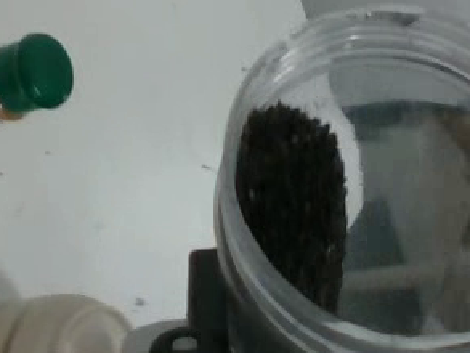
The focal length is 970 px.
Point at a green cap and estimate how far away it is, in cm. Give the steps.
Pixel: (29, 71)
Opposite edges: (26, 36), (35, 108)
Size in the image = √((35 - 26)² + (108 - 36)²) = 73 px
True size ≈ 3.3 cm
Distance from the camera = focal length · true size / size in the image = 970 · 3.3 / 73 = 43.8 cm
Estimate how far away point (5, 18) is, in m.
0.590
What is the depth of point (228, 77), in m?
0.802
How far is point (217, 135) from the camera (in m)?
0.772
